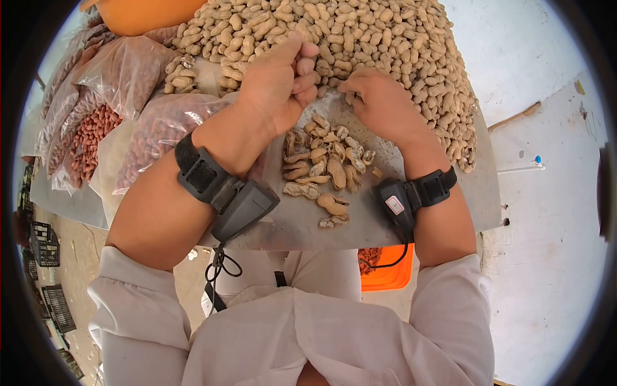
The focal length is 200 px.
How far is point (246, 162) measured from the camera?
174mm

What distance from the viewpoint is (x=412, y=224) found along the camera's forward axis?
0.233m

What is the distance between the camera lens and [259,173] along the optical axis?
0.218 m

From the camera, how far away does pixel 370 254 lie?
0.969 metres

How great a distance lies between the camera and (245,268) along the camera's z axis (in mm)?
452

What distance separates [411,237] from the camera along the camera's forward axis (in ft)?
0.810

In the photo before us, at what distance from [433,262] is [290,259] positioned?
47.3 centimetres

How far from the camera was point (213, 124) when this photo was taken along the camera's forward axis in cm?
14.5

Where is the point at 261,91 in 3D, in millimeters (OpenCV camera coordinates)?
(-44, -87, 150)

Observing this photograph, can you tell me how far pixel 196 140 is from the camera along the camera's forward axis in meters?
0.144

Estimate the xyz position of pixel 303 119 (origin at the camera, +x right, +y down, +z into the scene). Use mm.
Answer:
(-13, -101, 262)

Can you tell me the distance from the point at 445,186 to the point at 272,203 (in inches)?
7.52

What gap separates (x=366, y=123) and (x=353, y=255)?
1.284 ft

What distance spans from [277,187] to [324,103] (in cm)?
14.8

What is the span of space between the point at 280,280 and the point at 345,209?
1.325 feet

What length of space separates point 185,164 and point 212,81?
164 millimetres

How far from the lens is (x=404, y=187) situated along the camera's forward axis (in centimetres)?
22.3

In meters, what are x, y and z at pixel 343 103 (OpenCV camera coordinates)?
(0.048, -0.138, 0.282)
